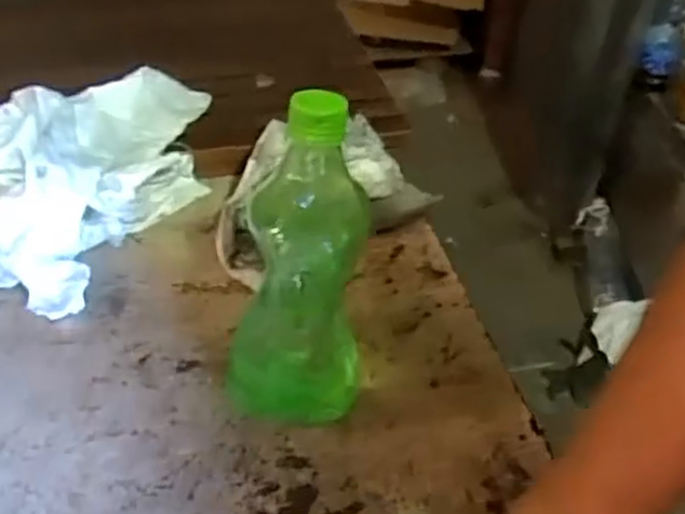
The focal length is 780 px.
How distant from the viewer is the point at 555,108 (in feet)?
6.272

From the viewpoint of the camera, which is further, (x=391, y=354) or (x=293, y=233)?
(x=391, y=354)

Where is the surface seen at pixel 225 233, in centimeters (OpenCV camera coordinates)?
(-8.8, -1.8, 58.1)

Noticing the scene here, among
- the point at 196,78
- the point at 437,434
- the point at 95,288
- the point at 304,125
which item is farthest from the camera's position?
the point at 196,78

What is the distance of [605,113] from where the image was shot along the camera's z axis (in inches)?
69.66

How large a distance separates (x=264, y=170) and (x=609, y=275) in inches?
53.62

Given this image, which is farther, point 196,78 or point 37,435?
point 196,78

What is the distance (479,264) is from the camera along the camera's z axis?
2003 mm

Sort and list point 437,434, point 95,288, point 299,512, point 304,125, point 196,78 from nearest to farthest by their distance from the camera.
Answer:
point 304,125 → point 299,512 → point 437,434 → point 95,288 → point 196,78

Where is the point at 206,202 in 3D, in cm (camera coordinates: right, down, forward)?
(-11.3, -4.5, 64.1)

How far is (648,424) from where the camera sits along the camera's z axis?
0.340 metres

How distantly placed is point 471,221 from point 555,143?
0.296 m

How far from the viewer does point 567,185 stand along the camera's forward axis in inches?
75.90

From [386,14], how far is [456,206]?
2.369ft

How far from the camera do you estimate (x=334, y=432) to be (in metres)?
0.470

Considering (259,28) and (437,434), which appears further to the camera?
(259,28)

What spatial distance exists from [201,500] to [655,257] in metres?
1.620

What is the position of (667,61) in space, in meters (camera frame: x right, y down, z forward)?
(0.681, -0.413, 1.680)

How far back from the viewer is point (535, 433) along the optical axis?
0.481 m

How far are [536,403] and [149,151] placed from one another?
1.173 metres

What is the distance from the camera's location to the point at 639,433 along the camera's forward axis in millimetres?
341

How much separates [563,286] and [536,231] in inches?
6.53

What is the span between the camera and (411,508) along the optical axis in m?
0.437
